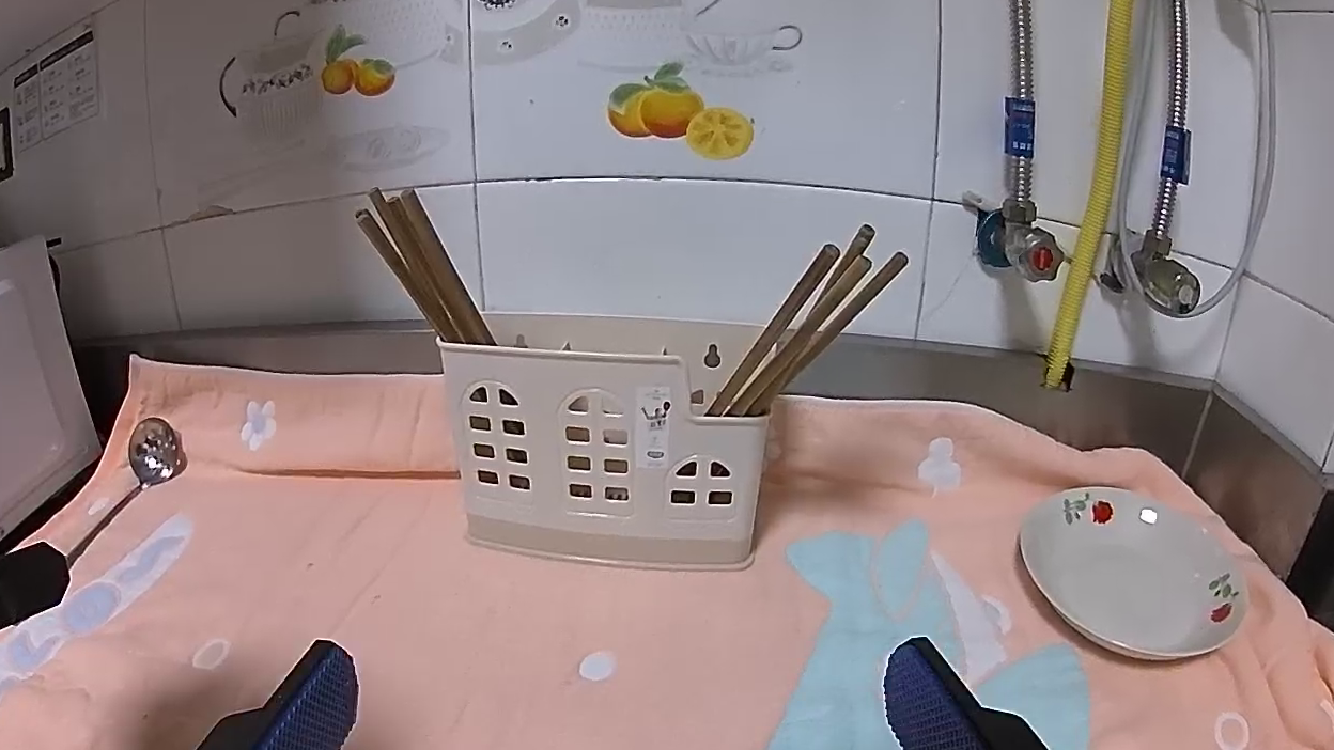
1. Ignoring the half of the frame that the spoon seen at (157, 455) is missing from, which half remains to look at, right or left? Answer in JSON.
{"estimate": "left"}
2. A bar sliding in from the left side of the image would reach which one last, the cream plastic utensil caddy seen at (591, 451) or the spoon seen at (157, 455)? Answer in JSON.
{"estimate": "the cream plastic utensil caddy"}
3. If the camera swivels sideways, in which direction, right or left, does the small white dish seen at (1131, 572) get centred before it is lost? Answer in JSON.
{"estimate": "right"}
